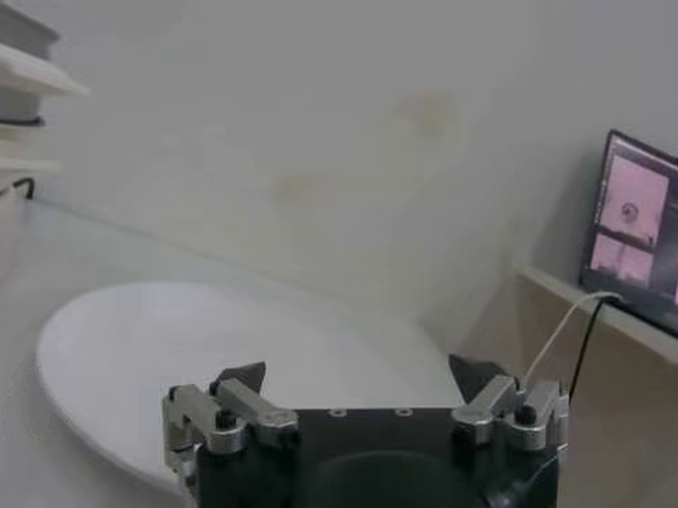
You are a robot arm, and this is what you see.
What distance separates the surface at (461, 351) from the camera? Use centimeters.
=> 79.1
What's the range from the camera to the surface at (441, 337)? Use centimeters.
=> 78.0
depth from camera for the surface at (532, 71)
Use centimeters.
=> 71.9
